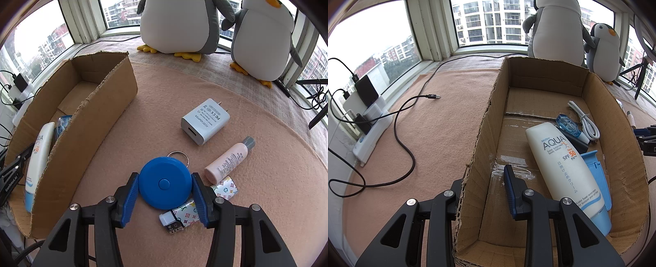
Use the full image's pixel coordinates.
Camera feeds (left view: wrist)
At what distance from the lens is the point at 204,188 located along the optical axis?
0.09m

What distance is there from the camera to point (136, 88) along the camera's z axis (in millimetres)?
163

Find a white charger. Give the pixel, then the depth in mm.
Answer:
(205, 121), 126 mm

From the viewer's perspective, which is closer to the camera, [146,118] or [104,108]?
[104,108]

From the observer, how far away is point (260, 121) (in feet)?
0.49

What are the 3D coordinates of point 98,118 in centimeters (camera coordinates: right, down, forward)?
(-6.8, -2.5, 11.5)

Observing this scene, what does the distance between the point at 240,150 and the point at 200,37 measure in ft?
0.69

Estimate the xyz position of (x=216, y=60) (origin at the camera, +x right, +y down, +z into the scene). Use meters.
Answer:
(0.112, -0.178, 0.215)

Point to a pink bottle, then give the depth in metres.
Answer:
(229, 160), 0.111 metres

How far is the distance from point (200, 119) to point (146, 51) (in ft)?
0.75

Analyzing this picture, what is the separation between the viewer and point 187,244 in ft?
0.32

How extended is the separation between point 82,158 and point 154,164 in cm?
7.9

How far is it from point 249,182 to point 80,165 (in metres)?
0.19

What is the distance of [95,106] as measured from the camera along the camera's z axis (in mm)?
103

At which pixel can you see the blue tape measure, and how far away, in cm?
(165,182), 10.8 cm

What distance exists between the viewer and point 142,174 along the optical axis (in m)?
0.11

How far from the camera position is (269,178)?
0.12 m

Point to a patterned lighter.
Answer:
(196, 210)

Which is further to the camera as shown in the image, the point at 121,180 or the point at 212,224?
the point at 121,180

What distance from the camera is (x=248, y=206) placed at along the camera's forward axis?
0.11 metres

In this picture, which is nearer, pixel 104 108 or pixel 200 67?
pixel 104 108
